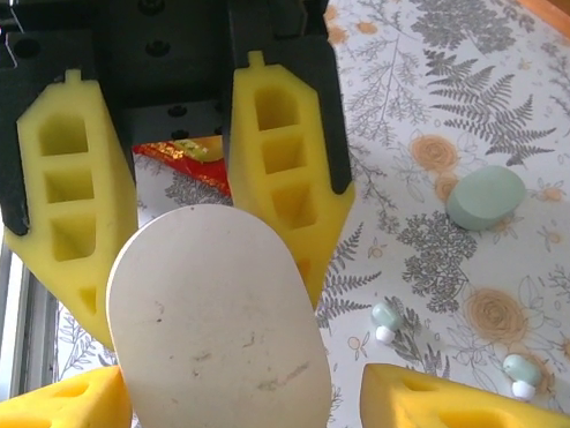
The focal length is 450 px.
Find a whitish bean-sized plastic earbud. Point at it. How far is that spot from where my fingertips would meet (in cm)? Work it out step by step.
Where the fingertips would meet: at (247, 388), depth ≈ 9.3 cm
Whitish bean-sized plastic earbud: at (385, 317), depth ≈ 30.4 cm
Ahead = object depth − fingertip depth = 30.4 − 9.3 = 21.1 cm
Right of the fingertips ≈ 9.6 cm
Down from the fingertips ≈ 3.3 cm
Straight-line distance = √(ahead² + right² + down²) = √(21.1² + 9.6² + 3.3²) = 23.4 cm
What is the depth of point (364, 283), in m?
0.331
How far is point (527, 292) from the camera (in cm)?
32.6
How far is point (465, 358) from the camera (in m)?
0.302
